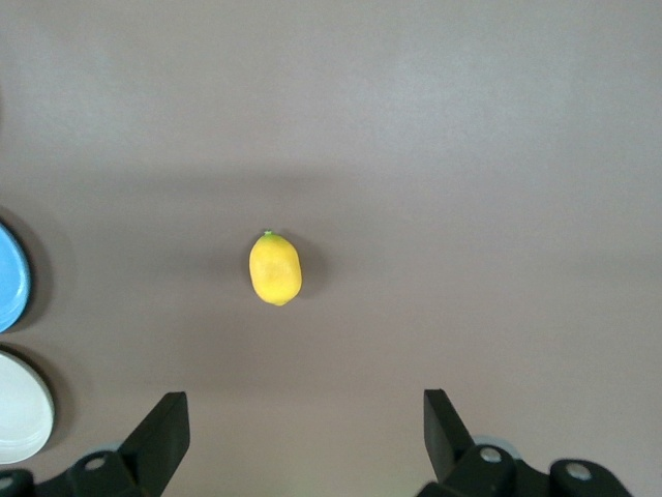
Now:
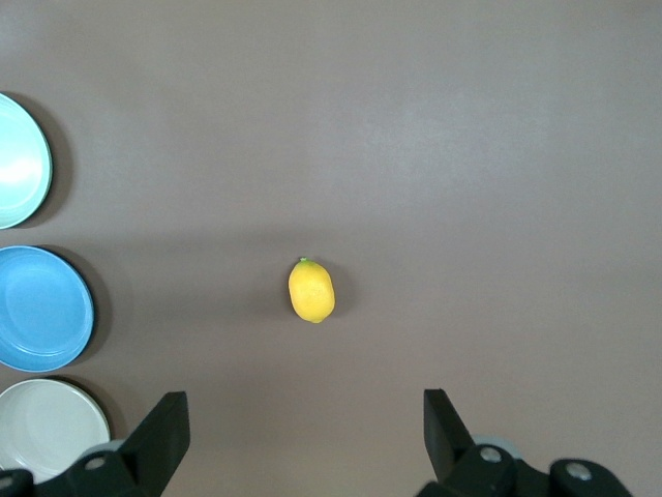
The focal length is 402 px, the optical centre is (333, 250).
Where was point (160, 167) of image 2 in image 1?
[104, 112]
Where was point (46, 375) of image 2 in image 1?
out of view
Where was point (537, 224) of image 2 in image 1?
[540, 208]
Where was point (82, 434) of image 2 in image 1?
[23, 405]
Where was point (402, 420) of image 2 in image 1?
[371, 410]
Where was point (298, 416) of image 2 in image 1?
[258, 400]
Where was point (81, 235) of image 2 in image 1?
[12, 188]
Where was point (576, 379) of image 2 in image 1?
[562, 380]
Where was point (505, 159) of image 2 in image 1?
[511, 130]
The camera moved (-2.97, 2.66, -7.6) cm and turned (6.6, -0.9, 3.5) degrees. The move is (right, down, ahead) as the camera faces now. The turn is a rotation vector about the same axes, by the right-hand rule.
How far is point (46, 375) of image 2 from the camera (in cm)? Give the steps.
In image 1: out of view, so can't triangulate
Depth: about 63.9 cm
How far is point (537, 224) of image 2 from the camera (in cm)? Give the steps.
In image 1: (540, 208)
Lens distortion: small
Without the rotation = (540, 208) rotated by (-6.6, 0.9, -3.5) degrees = (545, 242)
Shift in y = 242 - 224 = 18 px
Pixels from centre = 242 - 250 = -8 px
Depth = (focal length * move down - pixels from centre * move ahead) / shift = (402 * 2.66 - (-8) * (-7.6)) / 18 = (1069.32 - 60.8) / 18 = 1008.52 / 18 = 56.0 cm
